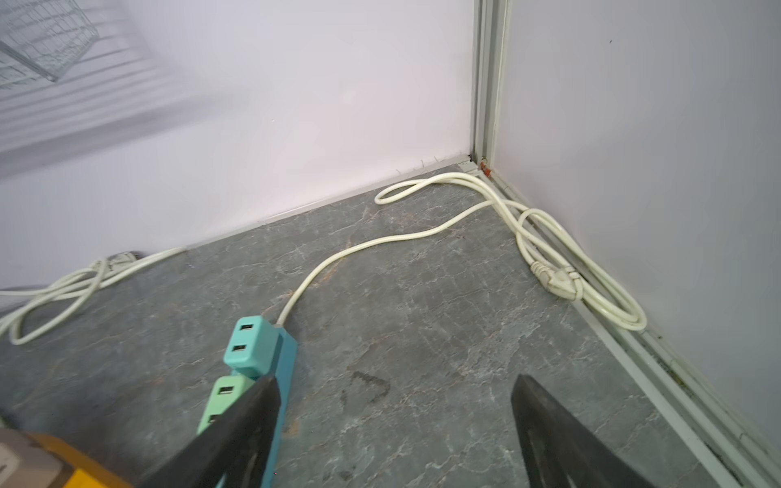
> whats the distance gripper tips -> the teal plug at (249, 346)
19.2 centimetres
